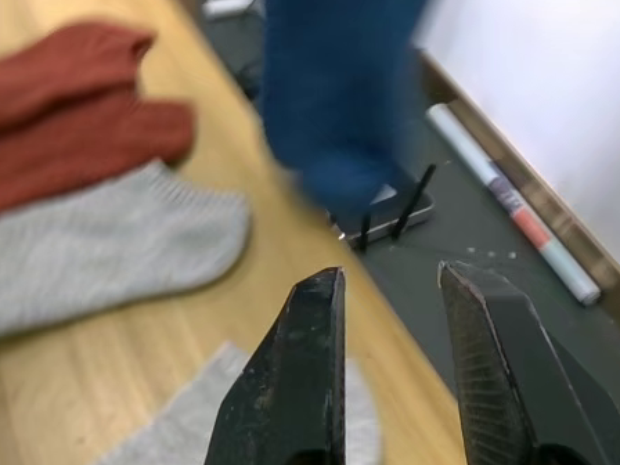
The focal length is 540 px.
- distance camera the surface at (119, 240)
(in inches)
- Roughly 11.5 inches.
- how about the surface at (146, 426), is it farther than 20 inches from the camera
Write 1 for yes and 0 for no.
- 0
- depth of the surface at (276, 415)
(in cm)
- Approximately 6.4 centimeters.
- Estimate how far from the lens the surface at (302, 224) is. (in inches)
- Around 12.4 inches.
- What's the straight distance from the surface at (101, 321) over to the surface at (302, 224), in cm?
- roughly 11.7 centimeters
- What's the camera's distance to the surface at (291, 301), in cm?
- Roughly 8.3 centimeters from the viewpoint.
